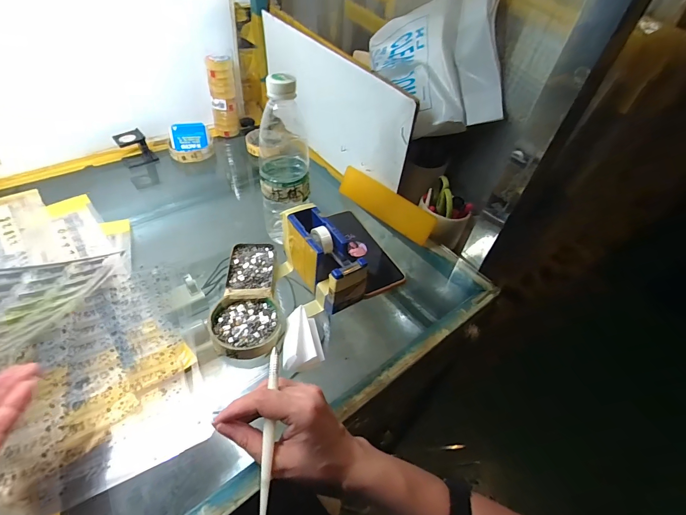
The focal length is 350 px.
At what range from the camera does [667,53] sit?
35.0cm

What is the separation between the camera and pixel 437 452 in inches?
44.07

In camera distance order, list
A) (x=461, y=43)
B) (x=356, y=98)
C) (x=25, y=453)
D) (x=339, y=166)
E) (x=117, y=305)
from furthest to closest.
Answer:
1. (x=339, y=166)
2. (x=356, y=98)
3. (x=461, y=43)
4. (x=117, y=305)
5. (x=25, y=453)

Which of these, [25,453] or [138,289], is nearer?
[25,453]

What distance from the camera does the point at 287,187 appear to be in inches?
17.73

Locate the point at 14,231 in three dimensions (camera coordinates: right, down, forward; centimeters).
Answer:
(-46.2, -3.7, 48.8)

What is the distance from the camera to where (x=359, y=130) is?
58.4cm

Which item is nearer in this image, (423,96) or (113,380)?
(113,380)

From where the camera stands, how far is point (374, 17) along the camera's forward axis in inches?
26.42

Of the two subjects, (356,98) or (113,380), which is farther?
(356,98)

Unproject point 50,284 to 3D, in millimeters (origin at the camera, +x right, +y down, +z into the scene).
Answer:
(-357, 32, 423)

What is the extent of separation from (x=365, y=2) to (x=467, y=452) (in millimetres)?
1225

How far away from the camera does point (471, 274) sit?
52.3 centimetres

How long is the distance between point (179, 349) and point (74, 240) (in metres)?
0.25

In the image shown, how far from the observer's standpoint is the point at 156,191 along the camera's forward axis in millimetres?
799

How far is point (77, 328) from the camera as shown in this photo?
0.40 metres

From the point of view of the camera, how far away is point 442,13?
0.48 m

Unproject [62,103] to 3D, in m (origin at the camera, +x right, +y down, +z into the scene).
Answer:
(-0.565, -0.311, 0.700)

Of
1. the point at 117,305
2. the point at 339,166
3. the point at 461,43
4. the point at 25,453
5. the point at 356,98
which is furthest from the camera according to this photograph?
the point at 339,166

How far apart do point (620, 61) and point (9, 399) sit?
624mm

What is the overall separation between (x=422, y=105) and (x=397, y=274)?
1.036 ft

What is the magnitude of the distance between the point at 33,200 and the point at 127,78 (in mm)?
339

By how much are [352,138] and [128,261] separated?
0.40m
